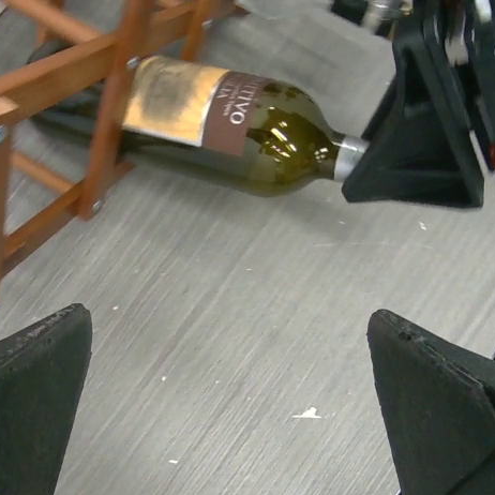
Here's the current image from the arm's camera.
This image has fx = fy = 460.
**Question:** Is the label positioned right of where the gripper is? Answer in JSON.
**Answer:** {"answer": false}

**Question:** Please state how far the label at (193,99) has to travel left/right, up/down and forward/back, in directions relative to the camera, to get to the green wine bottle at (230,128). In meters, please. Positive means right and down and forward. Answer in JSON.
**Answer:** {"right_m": 0.022, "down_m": 0.018, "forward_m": -0.003}

